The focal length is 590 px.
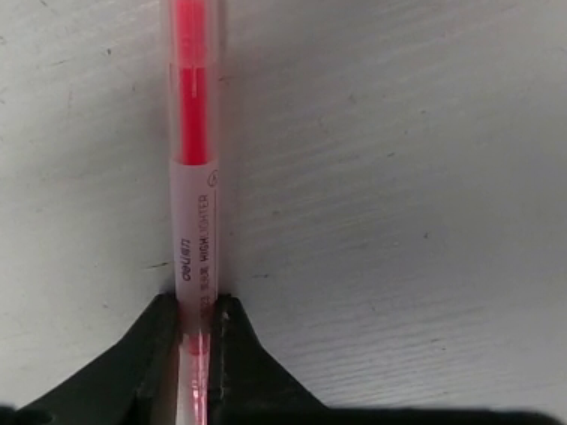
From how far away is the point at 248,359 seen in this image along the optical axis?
98 millimetres

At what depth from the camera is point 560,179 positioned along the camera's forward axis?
129 millimetres

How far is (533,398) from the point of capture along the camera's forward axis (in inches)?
6.80

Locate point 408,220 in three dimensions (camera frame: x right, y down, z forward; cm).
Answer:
(2.7, 0.2, 13.3)

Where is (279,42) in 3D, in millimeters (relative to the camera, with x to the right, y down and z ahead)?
(-1, -30, 108)

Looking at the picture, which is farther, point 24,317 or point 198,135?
point 24,317

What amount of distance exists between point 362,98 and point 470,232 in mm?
42

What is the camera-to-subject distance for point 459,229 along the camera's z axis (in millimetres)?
135

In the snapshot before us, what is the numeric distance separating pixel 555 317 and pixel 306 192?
0.075m

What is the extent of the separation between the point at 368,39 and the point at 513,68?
28 mm

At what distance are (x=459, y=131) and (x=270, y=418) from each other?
0.321ft

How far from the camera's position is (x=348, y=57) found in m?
0.111

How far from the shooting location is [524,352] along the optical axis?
0.160 metres

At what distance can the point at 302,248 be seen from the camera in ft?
0.447

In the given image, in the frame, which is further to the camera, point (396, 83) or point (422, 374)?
point (422, 374)

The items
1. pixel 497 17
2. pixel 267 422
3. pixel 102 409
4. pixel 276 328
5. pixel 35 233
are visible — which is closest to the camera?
pixel 267 422

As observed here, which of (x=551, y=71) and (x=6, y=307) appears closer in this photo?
(x=551, y=71)

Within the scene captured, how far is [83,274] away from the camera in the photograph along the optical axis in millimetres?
138

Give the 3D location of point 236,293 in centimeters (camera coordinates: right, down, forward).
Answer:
(-1.2, 2.0, 14.3)

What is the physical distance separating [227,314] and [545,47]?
0.258 ft

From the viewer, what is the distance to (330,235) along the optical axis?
13.4 cm

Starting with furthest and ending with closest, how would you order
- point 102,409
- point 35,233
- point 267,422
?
point 35,233 → point 102,409 → point 267,422

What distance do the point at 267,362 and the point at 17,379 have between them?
0.099 m
